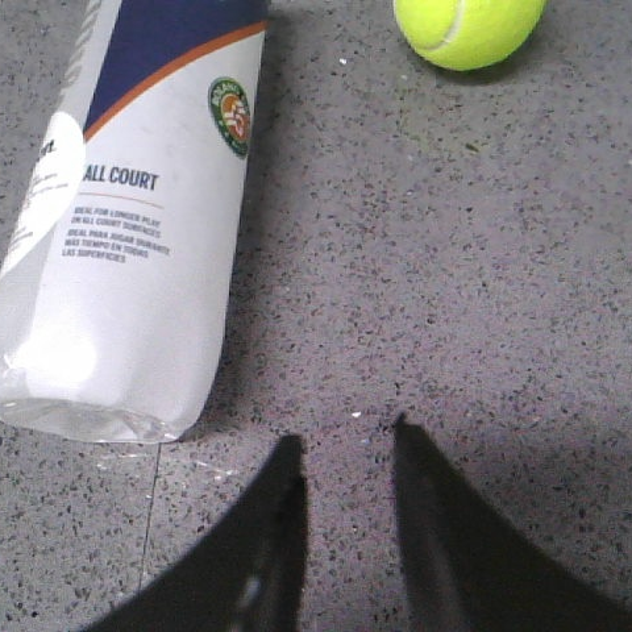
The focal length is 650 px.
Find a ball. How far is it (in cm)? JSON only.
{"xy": [470, 30], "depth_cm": 27.7}
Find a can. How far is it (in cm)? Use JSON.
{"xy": [133, 224], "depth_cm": 20.3}
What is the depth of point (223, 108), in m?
0.240
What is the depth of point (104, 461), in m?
0.243
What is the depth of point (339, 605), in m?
0.218
